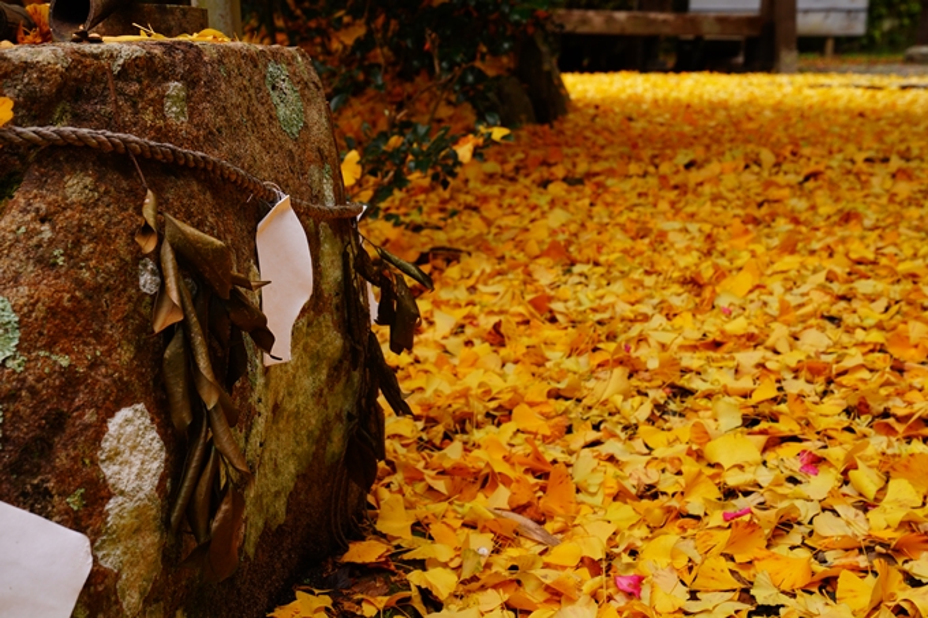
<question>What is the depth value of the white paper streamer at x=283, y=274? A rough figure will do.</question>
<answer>About 4 feet.</answer>
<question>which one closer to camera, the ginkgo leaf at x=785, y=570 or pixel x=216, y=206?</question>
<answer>Pixel x=216, y=206 is closer.</answer>
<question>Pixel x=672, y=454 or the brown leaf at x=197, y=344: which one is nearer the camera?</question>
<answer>The brown leaf at x=197, y=344 is closest.</answer>
